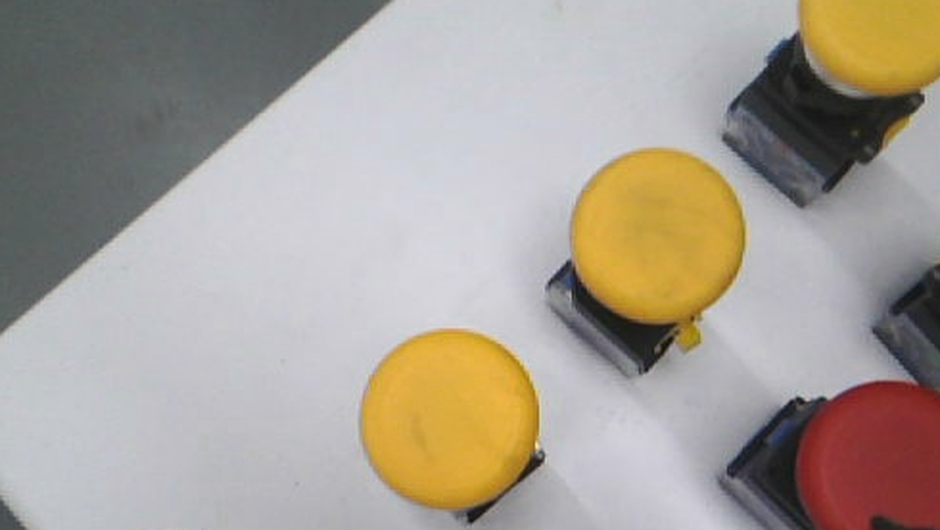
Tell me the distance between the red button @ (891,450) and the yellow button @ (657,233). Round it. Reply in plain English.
About 7 centimetres, straight-line.
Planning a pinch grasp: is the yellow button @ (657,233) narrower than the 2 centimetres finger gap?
No
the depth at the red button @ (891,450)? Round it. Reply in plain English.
Depth: 19 centimetres.
